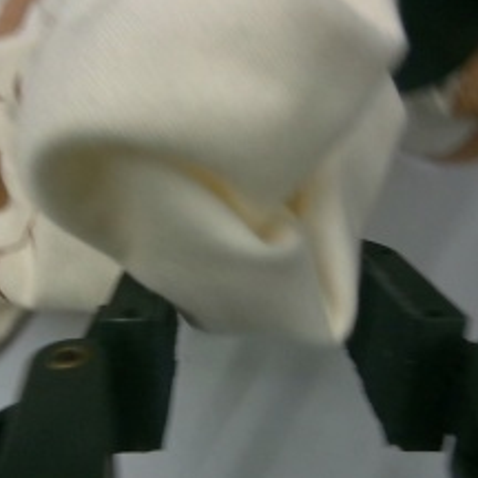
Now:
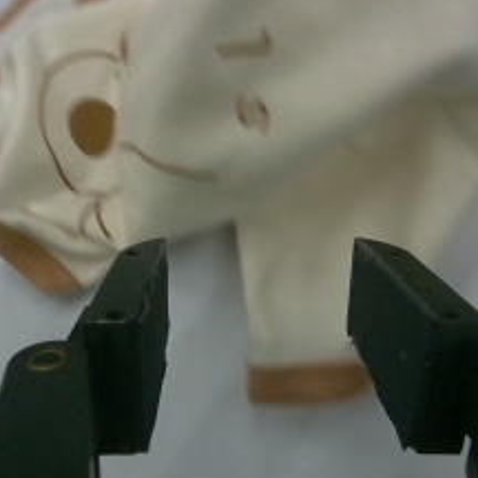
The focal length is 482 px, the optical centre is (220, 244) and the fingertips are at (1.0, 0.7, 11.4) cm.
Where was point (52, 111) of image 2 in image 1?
out of view
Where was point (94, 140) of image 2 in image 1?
out of view
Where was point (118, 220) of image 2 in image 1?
[25, 271]
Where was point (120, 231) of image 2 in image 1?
[27, 282]
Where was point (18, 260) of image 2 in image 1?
out of view
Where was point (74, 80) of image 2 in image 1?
out of view
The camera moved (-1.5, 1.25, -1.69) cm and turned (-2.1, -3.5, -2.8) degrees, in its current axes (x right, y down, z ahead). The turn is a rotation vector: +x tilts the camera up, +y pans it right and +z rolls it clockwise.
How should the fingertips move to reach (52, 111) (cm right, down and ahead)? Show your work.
In image 1: out of view, so can't triangulate
Depth: about 17.6 cm
Right of the camera = (x - centre x) * depth / focal length = (52 - 220) * 17.6 / 482 = -6.1 cm
Down from the camera = (y - centre y) * depth / focal length = (111 - 244) * 17.6 / 482 = -4.9 cm
From the fingertips = (right, down, depth) - fingertips = (-6.1, -4.9, 17.6) - (1.0, 0.7, 11.4) = (-7.1, -5.6, 6.2) cm
Between the fingers? no
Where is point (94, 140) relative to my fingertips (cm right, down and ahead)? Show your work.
In image 1: out of view, so can't triangulate
Depth: about 17.7 cm
Right of the camera = (x - centre x) * depth / focal length = (94 - 220) * 17.7 / 482 = -4.6 cm
Down from the camera = (y - centre y) * depth / focal length = (140 - 244) * 17.7 / 482 = -3.8 cm
From the fingertips = (right, down, depth) - fingertips = (-4.6, -3.8, 17.7) - (1.0, 0.7, 11.4) = (-5.6, -4.5, 6.3) cm
Between the fingers? no
